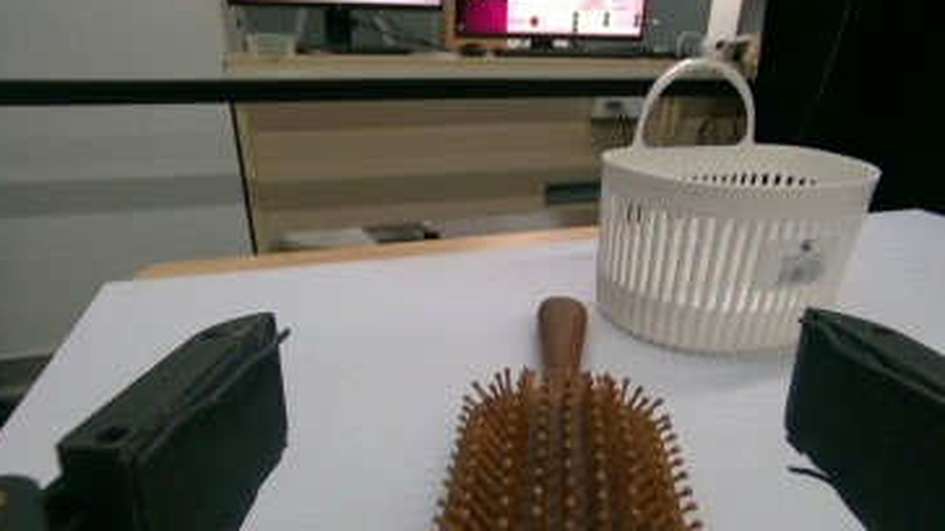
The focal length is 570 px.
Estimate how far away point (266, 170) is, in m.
1.389
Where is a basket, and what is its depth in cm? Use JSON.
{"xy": [730, 243], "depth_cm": 29.3}
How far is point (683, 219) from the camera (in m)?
0.296
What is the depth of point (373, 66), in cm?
133.9
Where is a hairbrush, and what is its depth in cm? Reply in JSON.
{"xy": [563, 490], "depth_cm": 17.6}
